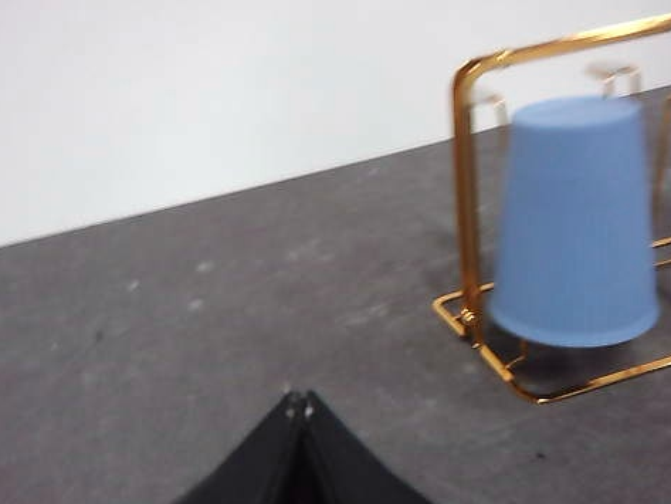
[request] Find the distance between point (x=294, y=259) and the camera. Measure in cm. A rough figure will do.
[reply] around 57cm
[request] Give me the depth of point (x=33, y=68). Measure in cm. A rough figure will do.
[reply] around 66cm
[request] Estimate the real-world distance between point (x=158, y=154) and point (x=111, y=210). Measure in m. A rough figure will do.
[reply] around 0.09m
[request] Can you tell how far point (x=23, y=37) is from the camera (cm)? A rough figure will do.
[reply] around 65cm
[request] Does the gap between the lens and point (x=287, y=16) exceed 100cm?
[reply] no
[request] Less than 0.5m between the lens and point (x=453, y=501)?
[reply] yes
